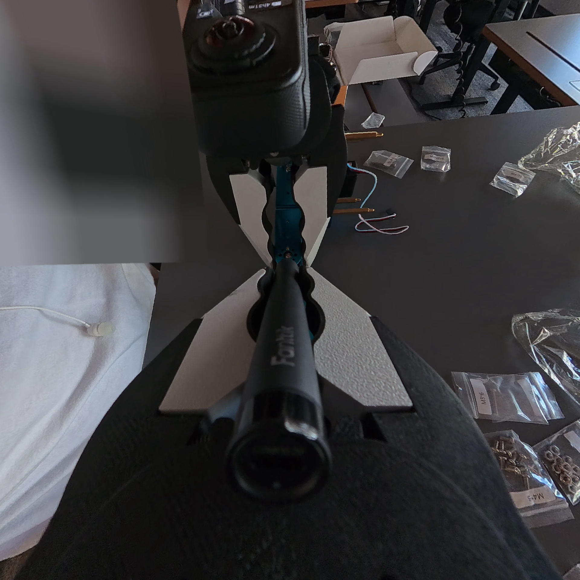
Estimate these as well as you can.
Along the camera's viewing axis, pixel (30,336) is 177 mm out.
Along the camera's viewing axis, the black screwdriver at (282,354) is 60 mm out.
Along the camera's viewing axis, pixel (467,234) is 308 mm out.
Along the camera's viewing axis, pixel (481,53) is 1840 mm out.
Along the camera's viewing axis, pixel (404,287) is 280 mm out.
